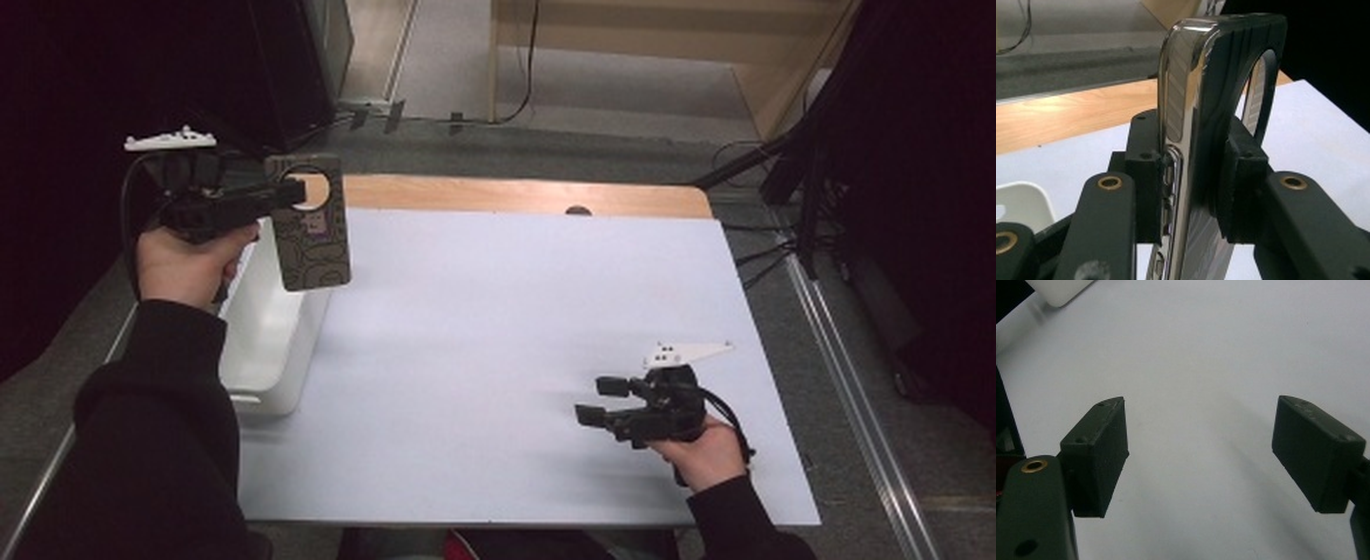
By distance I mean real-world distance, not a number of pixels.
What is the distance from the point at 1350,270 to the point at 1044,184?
1.114ft

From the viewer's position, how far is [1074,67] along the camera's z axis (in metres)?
1.56

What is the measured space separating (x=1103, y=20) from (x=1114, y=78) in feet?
1.97

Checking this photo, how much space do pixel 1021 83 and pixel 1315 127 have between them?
50.19 inches

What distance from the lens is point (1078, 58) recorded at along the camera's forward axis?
1.61 m

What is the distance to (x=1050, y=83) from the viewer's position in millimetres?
1420

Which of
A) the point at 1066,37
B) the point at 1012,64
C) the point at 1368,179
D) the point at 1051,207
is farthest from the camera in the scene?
the point at 1066,37

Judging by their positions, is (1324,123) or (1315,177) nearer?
(1315,177)

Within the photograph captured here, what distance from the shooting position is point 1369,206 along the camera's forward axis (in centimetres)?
50.5

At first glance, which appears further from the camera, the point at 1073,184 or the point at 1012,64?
the point at 1012,64

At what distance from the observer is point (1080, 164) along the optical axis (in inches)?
14.61

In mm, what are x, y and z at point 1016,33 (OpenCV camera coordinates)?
(-855, -551, 1482)

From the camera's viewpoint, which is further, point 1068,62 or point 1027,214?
point 1068,62

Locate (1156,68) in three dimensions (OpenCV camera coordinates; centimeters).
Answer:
(-15.6, -42.0, 179.1)

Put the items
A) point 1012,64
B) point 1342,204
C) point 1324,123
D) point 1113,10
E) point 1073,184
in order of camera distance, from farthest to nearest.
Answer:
1. point 1113,10
2. point 1012,64
3. point 1324,123
4. point 1342,204
5. point 1073,184

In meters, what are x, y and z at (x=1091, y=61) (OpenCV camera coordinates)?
(-0.503, -0.433, 1.640)

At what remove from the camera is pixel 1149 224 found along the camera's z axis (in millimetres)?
82

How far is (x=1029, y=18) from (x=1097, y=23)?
1.855 ft

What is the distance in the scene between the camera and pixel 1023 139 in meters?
0.39

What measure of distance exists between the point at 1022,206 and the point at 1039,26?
5.585ft

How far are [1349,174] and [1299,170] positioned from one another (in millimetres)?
100

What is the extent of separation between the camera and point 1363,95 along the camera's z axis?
1.13 meters

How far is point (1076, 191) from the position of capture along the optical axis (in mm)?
345
